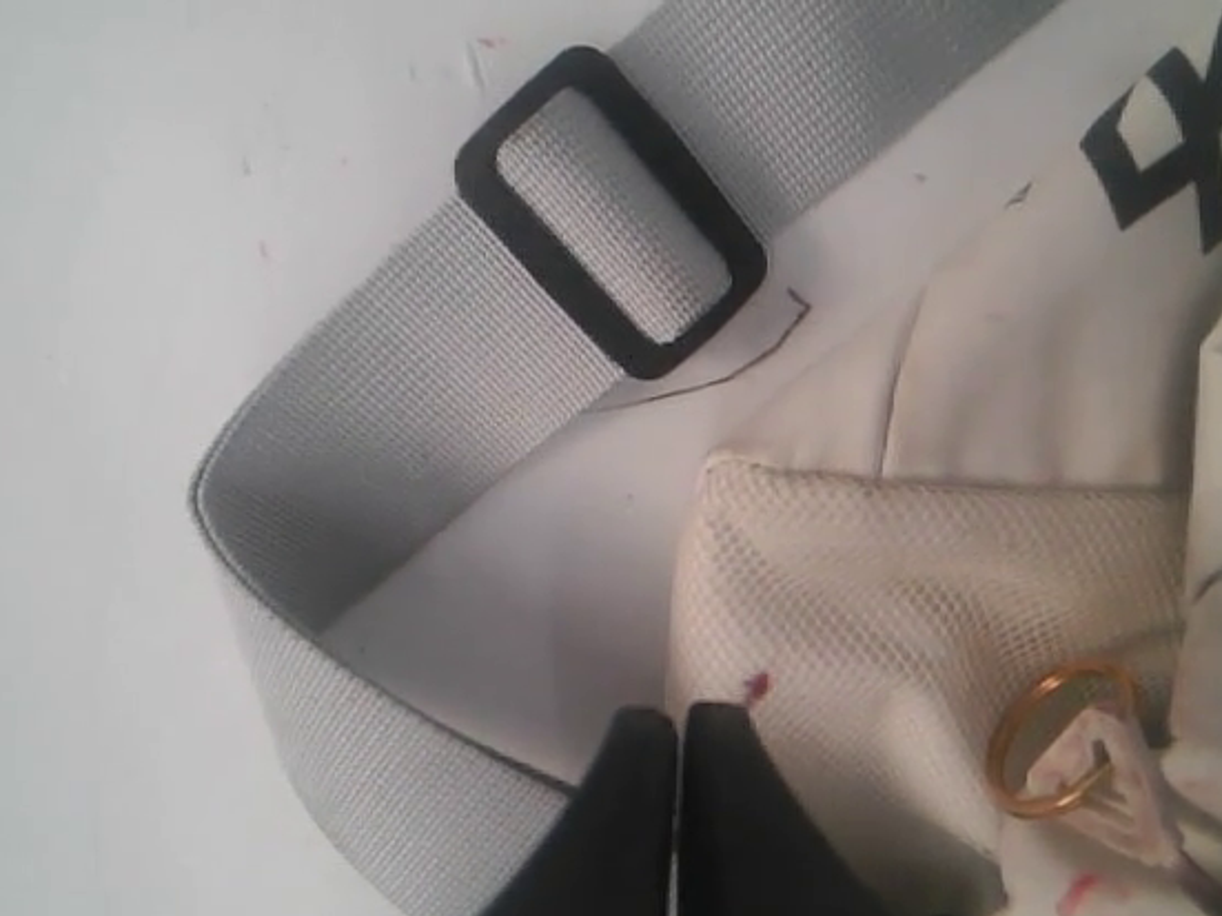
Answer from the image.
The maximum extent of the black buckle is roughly 0.043m.
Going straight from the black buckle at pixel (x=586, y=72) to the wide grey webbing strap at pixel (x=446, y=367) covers 0.047m.
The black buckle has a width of 0.030m.
